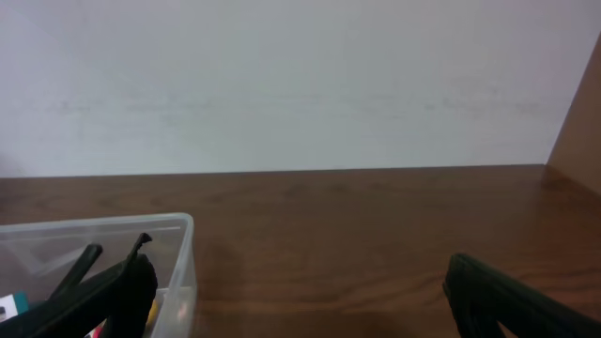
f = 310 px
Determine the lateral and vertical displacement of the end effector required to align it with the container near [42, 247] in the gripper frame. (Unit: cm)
Left 27.1 cm, down 13.8 cm.
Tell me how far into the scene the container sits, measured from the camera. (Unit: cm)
About 31.9 cm.
